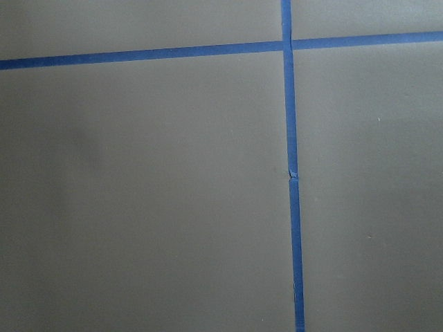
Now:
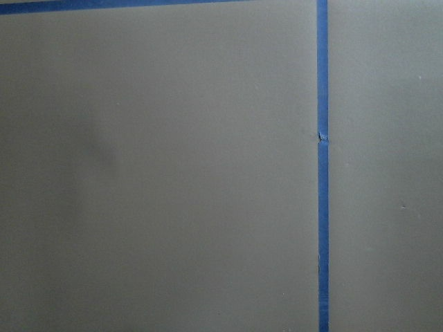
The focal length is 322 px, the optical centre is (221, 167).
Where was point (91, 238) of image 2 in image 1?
[82, 271]
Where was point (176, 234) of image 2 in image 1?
[161, 266]
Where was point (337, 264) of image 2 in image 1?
[311, 291]
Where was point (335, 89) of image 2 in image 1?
[302, 131]
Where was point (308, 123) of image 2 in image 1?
[279, 162]
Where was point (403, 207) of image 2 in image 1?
[370, 237]
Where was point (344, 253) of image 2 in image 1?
[317, 281]
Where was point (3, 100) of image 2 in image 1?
[1, 146]
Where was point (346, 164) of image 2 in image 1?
[315, 199]
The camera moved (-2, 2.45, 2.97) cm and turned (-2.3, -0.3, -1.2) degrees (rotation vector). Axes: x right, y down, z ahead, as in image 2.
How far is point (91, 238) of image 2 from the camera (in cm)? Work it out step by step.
In image 1: (82, 271)
Lens distortion: small
Without the rotation = (82, 271) rotated by (2.3, 0.3, 1.2) degrees = (84, 254)
Parallax in y = 254 - 238 = 16 px
Pixels from centre = 254 - 167 = 87 px
Depth = (focal length × move down - pixels from centre × move ahead) / parallax = (322 × 2.45 - 87 × 2.97) / 16 = (788.9 - 258.39) / 16 = 530.51 / 16 = 33.2 cm
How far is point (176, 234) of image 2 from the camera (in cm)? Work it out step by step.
In image 1: (161, 266)
Lens distortion: small
Without the rotation = (161, 266) rotated by (2.3, 0.3, 1.2) degrees = (162, 251)
Parallax in y = 251 - 234 = 17 px
Pixels from centre = 251 - 167 = 84 px
Depth = (focal length × move down - pixels from centre × move ahead) / parallax = (322 × 2.45 - 84 × 2.97) / 17 = (788.9 - 249.48) / 17 = 539.42 / 17 = 31.7 cm
